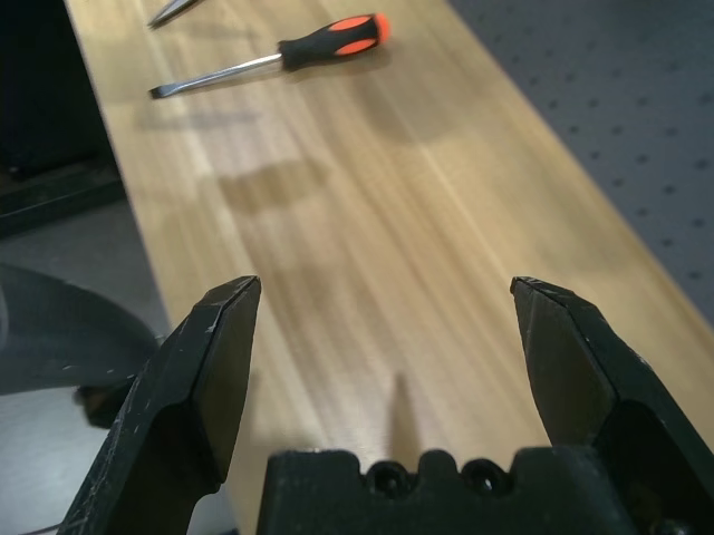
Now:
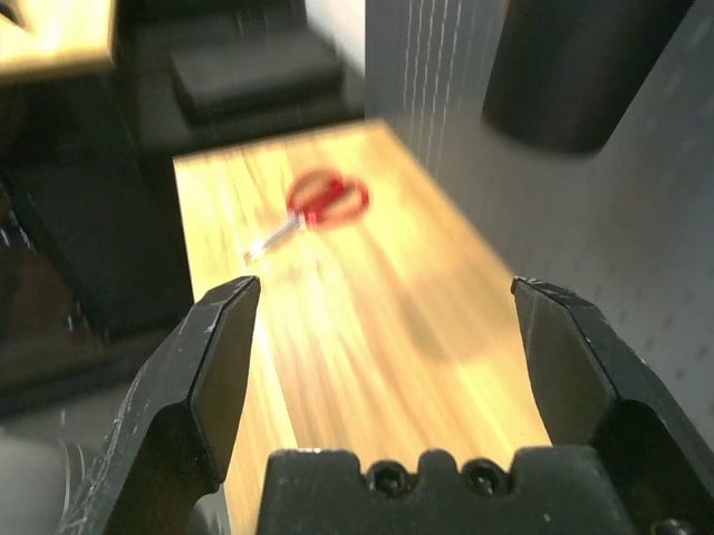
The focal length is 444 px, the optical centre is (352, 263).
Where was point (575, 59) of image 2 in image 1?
out of view
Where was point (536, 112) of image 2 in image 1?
out of view
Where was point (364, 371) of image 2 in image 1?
[311, 152]
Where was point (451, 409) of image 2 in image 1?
[412, 190]
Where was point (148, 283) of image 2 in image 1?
[49, 101]
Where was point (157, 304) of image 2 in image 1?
[67, 129]
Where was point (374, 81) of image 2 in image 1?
out of view
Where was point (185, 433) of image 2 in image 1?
on the gripper
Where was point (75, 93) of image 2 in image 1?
out of view
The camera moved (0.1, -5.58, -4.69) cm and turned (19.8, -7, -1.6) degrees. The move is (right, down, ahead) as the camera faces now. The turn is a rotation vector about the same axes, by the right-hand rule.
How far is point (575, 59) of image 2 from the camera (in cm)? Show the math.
Same point in image 1: out of view, so can't triangulate
Depth: about 17.4 cm
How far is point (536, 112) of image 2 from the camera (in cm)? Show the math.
Same point in image 1: out of view, so can't triangulate
Depth: about 19.2 cm
